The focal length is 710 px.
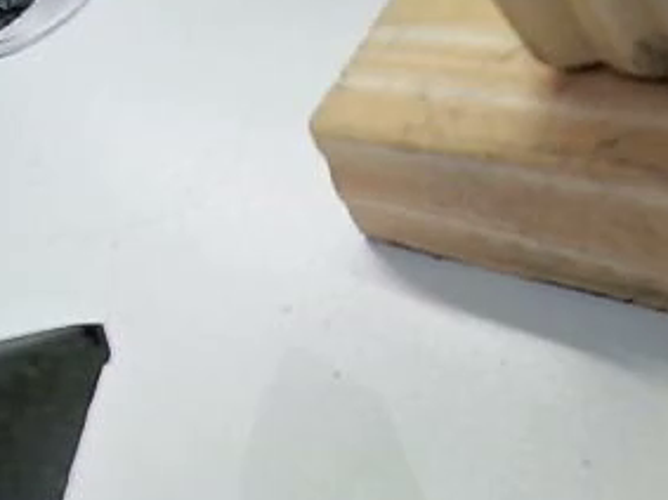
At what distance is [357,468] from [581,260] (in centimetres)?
5.0

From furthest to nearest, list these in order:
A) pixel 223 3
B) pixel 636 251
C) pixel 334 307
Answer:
pixel 223 3, pixel 334 307, pixel 636 251

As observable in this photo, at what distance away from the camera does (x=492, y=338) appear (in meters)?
0.121

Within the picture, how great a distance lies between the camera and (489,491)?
0.106 metres

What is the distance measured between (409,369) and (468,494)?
25mm

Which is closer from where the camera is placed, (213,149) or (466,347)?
(466,347)

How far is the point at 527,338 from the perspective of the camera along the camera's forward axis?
0.118 metres

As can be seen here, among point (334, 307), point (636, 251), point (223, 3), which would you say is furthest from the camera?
point (223, 3)

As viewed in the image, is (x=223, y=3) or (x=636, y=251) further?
(x=223, y=3)

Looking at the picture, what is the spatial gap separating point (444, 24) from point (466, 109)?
23mm

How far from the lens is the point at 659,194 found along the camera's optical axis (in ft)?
0.291

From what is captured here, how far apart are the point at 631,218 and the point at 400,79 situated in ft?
0.151

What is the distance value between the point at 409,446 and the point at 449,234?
1.48 inches

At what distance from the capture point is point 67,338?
3.58 inches

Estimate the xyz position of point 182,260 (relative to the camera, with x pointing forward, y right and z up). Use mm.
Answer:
(167, -35, -3)

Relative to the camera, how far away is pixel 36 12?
0.284 meters

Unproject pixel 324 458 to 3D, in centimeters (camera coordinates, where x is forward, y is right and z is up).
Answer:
(12.0, -0.2, -3.6)

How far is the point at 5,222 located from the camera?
206 mm

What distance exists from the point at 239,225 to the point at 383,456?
7.1 centimetres

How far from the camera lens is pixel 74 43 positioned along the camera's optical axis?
0.850 ft

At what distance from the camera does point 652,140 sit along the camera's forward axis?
9.1 centimetres

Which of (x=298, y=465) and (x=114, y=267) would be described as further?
(x=114, y=267)

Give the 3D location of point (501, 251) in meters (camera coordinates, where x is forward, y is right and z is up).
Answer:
(0.120, 0.029, 0.000)
